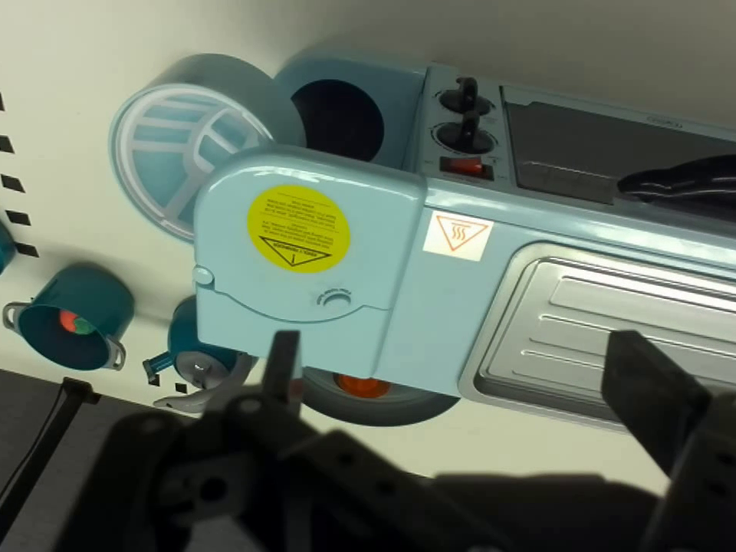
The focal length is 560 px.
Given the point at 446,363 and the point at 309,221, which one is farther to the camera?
the point at 446,363

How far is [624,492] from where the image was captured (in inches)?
3.76

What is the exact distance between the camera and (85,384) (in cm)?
82.8

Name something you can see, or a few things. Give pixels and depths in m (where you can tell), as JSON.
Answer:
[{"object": "grey pan", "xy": [385, 406], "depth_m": 0.686}, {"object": "light-blue oven appliance", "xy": [415, 307], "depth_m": 0.379}, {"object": "small round button-like knob", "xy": [202, 274], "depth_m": 0.375}, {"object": "red switch", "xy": [464, 167], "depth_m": 0.325}, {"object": "metal tray", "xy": [645, 321]}, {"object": "light-blue bowl", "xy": [174, 130], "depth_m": 0.360}]

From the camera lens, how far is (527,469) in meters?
0.83

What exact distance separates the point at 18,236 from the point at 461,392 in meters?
0.57

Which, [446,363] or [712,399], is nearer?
[712,399]

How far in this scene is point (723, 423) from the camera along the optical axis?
11.2 cm

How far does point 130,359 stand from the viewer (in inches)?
31.36

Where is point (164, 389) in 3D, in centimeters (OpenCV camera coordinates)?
(-30.1, 16.7, 81.7)

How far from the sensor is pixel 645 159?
37.2cm

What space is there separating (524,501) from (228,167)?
272 mm

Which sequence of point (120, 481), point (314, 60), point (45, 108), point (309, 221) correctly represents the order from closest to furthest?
point (120, 481)
point (309, 221)
point (314, 60)
point (45, 108)

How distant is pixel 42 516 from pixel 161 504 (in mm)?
1456

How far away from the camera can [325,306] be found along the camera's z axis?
14.94 inches

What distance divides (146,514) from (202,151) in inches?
13.09

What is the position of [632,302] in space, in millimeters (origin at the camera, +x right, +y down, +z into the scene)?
(165, 17, 361)

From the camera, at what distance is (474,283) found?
36.0cm
